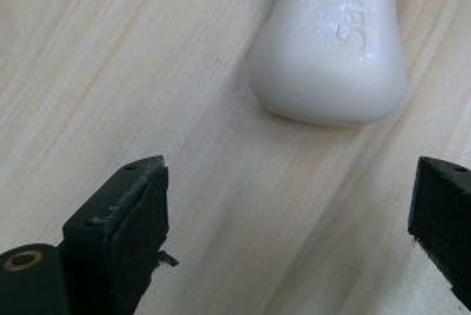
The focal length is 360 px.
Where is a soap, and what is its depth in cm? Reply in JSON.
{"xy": [333, 35], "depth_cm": 10.9}
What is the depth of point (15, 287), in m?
0.057
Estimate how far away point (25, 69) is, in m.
0.148
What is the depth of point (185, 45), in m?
0.145
